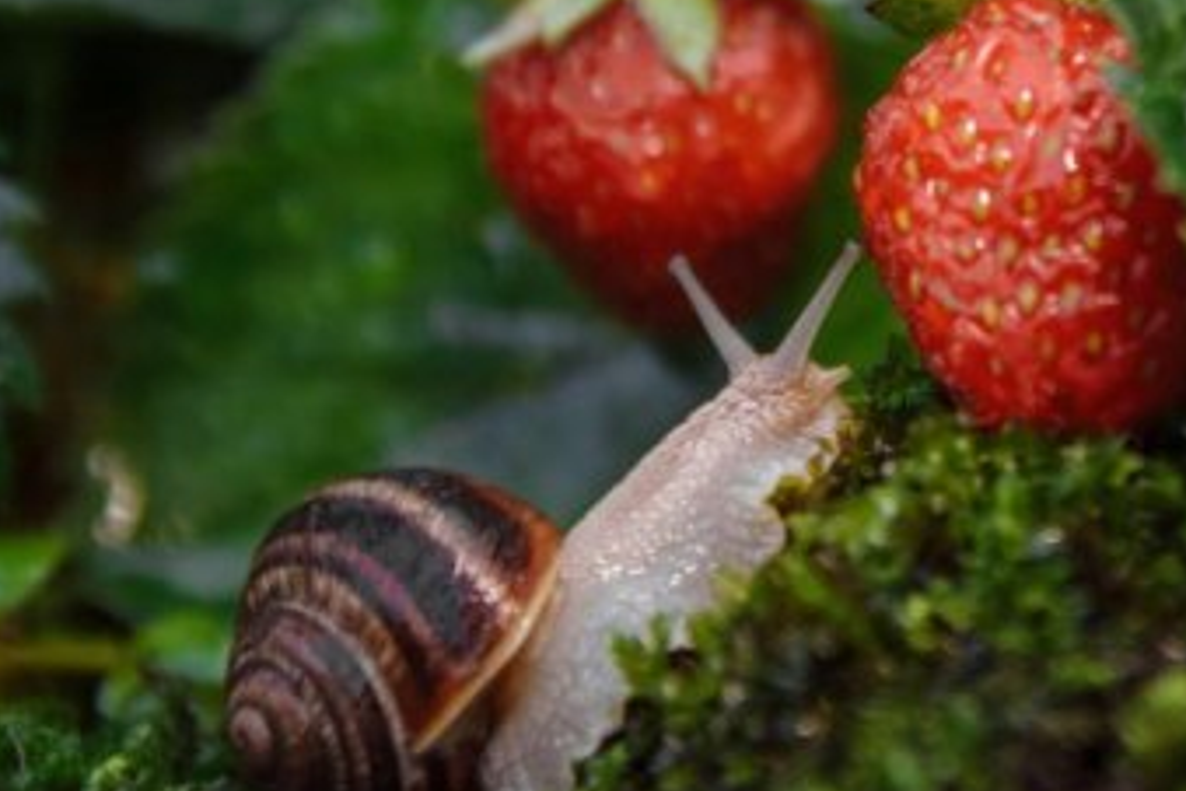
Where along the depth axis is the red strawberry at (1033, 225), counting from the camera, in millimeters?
287 millimeters
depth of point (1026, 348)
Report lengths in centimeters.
29 centimeters
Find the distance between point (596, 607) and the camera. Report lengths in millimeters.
301 millimeters
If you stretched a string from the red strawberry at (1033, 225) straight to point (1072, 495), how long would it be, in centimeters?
2 centimeters
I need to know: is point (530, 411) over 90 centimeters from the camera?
no
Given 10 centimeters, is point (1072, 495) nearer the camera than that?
no
